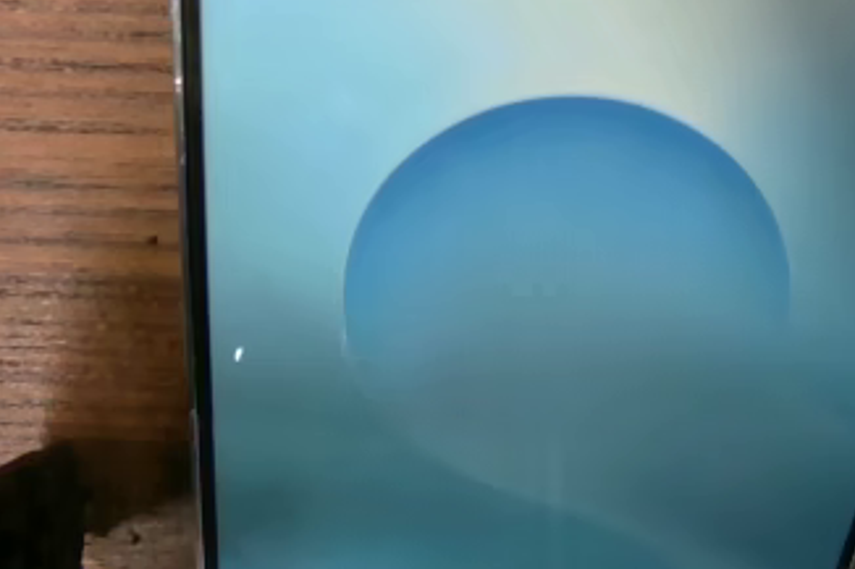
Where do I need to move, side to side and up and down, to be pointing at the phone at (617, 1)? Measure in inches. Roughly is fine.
0 to the right; 2 up
